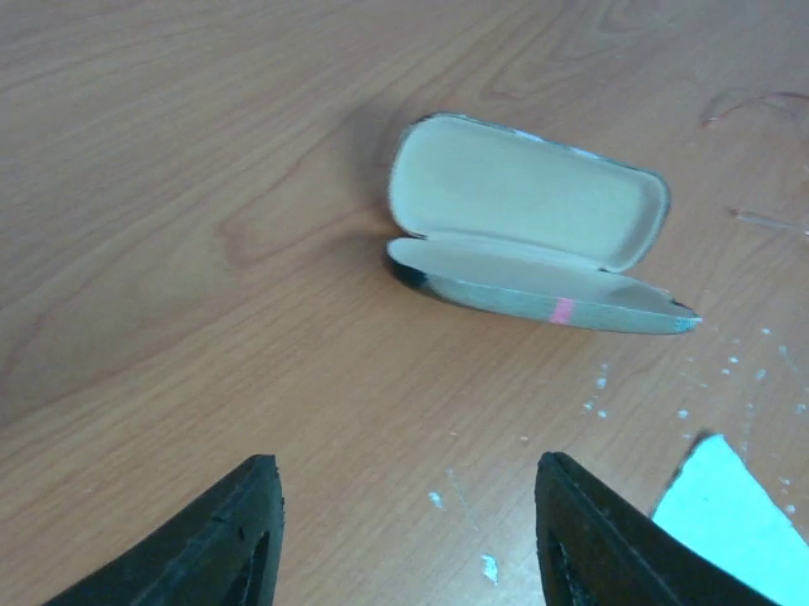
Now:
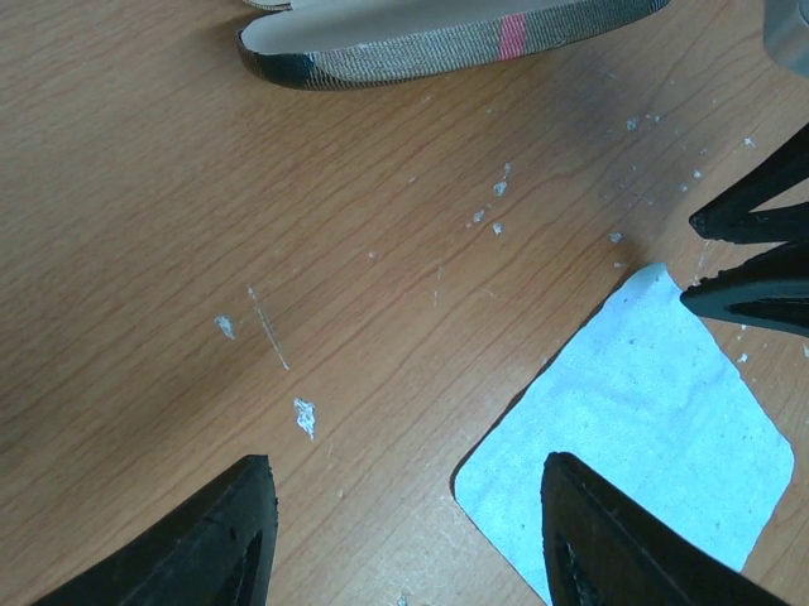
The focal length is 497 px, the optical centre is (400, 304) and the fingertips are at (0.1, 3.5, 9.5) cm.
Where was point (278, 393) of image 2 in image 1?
[472, 549]
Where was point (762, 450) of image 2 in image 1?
out of view
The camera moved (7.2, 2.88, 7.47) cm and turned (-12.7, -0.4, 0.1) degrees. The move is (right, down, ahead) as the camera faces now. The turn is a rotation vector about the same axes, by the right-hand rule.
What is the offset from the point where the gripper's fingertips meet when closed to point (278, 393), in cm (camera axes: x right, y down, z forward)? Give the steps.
In image 1: (472, 549)
Lens distortion: small
Without the rotation = (472, 549) rotated by (12.7, 0.4, -0.1) degrees = (470, 424)
Shift in x = 470 − 278 = 192 px
Pixels from centre = 470 − 400 = 70 px
Depth = (focal length × move right − pixels from centre × move ahead) ÷ shift = (497 × 7.2 − 70 × 7.47) ÷ 192 = (3578.4 − 522.9) ÷ 192 = 3055.5 ÷ 192 = 15.9 cm
Right of the camera = (x − centre x) × depth ÷ focal length = (278 − 400) × 15.9 ÷ 497 = -3.9 cm
Down from the camera = (y − centre y) × depth ÷ focal length = (393 − 304) × 15.9 ÷ 497 = 2.8 cm
From the fingertips = (right, down, depth) − fingertips = (-3.9, 2.8, 15.9) − (0.1, 3.5, 9.5) = (-4.0, -0.7, 6.4) cm
Between the fingers? no
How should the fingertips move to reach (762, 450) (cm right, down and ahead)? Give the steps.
In image 1: out of view, so can't triangulate
Estimated depth ≈ 23.2 cm
Right of the camera ≈ 17.2 cm
Down from the camera ≈ 6.9 cm
From the fingertips = (right, down, depth) − fingertips = (17.2, 6.9, 23.2) − (0.1, 3.5, 9.5) = (17.1, 3.4, 13.7) cm
Between the fingers? no
